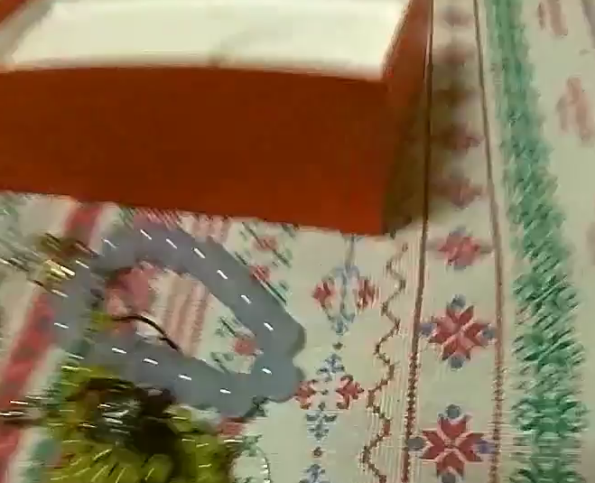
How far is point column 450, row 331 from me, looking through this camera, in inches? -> 6 in
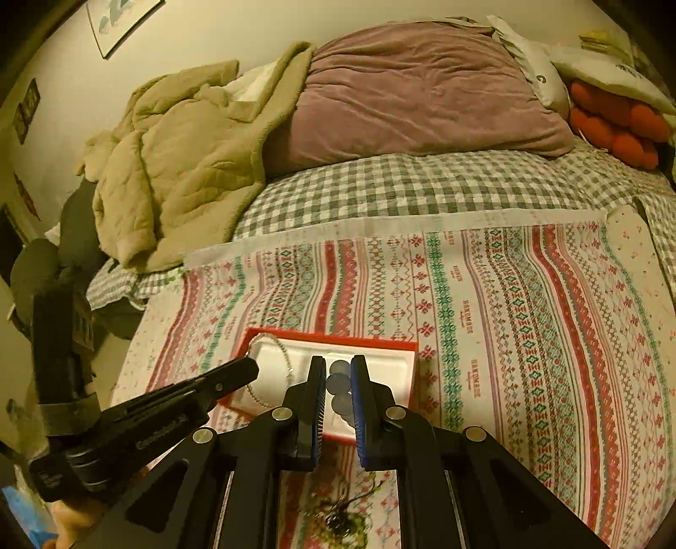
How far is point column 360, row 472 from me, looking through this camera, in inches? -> 8 in
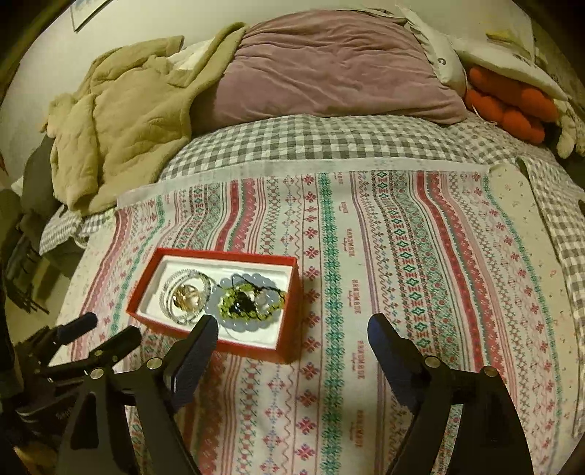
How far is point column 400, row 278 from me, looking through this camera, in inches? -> 9 in
